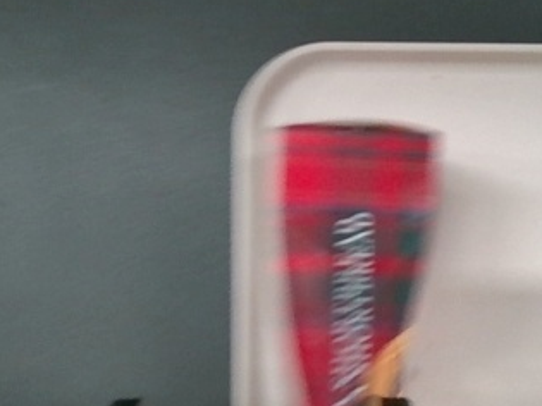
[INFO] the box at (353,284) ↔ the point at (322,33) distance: 5.6 inches
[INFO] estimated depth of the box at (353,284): 6.1 inches
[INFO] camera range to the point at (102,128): 10.8 inches
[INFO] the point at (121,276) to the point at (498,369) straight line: 6.1 inches
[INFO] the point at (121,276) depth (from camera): 10.7 inches
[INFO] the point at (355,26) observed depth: 10.5 inches
